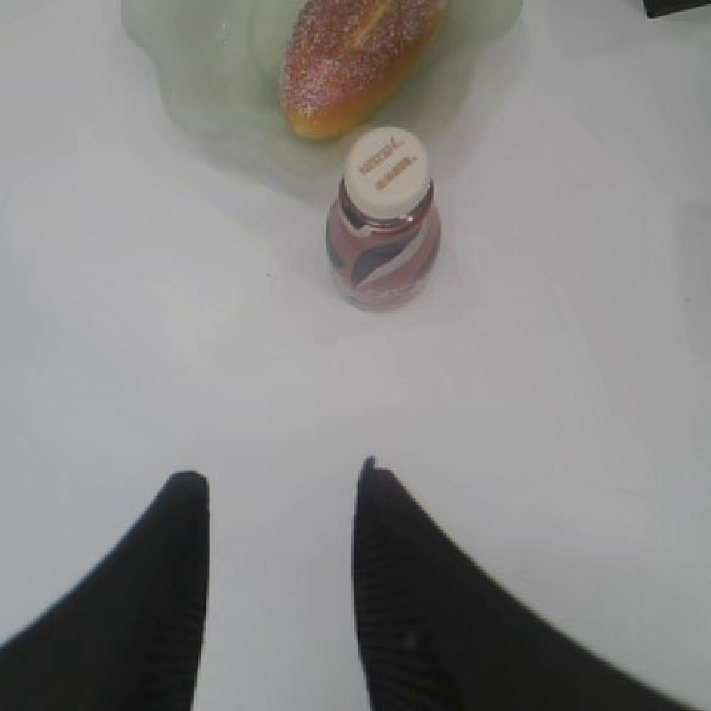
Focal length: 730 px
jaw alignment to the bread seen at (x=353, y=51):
4.1 centimeters right; 7.2 centimeters up.
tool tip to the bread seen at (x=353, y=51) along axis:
31.1 centimeters.
